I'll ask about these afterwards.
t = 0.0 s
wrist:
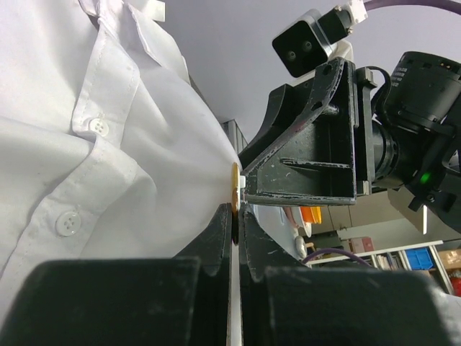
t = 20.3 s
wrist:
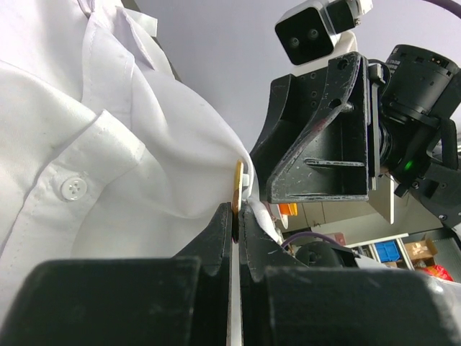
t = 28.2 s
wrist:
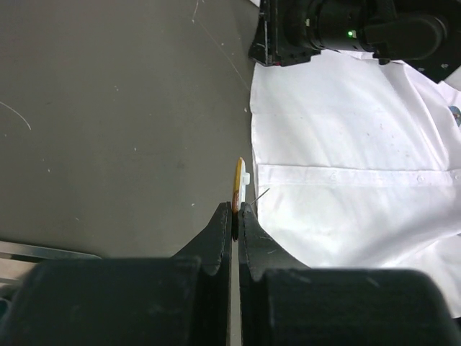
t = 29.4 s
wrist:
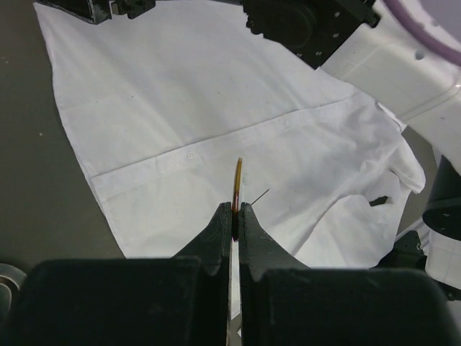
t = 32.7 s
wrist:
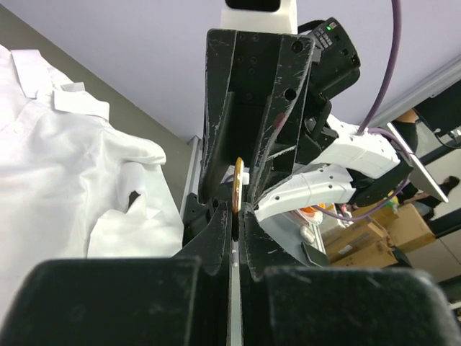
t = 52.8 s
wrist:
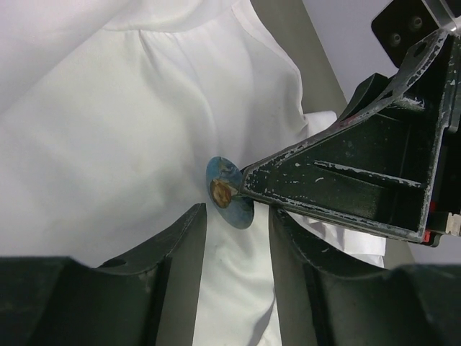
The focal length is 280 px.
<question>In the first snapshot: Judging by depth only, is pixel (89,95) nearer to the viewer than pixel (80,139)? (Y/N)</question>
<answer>N</answer>
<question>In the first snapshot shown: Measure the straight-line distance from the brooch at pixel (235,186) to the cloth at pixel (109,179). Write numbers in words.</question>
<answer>Six centimetres</answer>
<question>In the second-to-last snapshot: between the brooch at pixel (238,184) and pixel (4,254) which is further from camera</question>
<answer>Pixel (4,254)</answer>
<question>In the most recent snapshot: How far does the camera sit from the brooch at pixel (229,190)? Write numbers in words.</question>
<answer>Fifteen centimetres</answer>
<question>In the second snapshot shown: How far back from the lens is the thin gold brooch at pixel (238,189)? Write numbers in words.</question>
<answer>Fifteen centimetres</answer>
